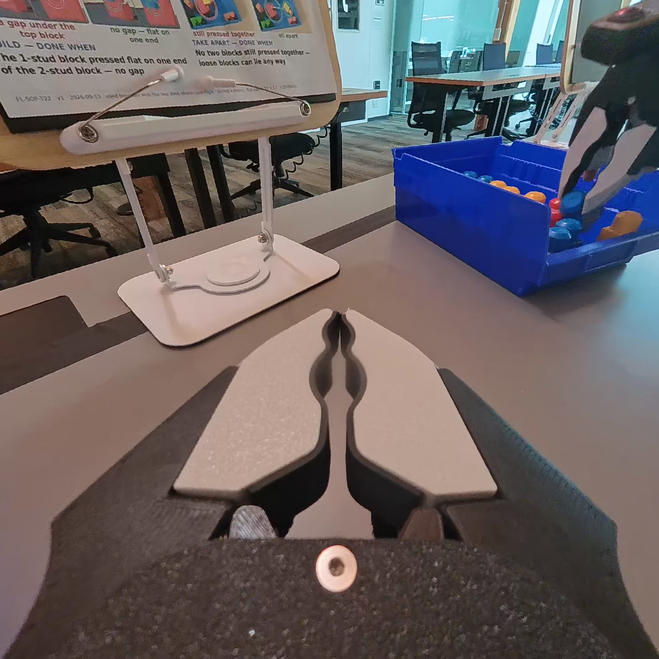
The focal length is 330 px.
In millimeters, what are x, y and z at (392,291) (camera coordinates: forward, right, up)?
(383, 75, 44)

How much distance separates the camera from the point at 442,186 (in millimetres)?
418

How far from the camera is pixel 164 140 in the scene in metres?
0.276

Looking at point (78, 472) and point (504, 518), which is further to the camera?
point (78, 472)

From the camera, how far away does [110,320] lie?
0.357m

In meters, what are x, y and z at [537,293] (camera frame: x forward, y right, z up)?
(0.371, 0.237, 0.041)

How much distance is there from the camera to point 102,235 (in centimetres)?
230.7

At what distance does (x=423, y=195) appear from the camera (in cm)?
46.5

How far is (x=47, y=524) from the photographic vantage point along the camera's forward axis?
200 millimetres

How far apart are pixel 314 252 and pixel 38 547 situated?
376 mm

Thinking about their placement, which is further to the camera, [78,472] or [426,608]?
[78,472]

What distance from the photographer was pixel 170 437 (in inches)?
2.91

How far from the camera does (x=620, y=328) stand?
1.040 ft

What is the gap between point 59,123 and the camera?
0.798ft

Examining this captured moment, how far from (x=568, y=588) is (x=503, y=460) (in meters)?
0.023

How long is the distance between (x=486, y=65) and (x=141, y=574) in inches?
204.68

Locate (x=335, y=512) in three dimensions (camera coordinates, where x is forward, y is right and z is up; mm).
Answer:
(196, 5, -109)

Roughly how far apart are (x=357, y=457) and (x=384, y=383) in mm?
25

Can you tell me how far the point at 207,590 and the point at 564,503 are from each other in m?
0.062

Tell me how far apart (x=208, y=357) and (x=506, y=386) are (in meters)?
0.258
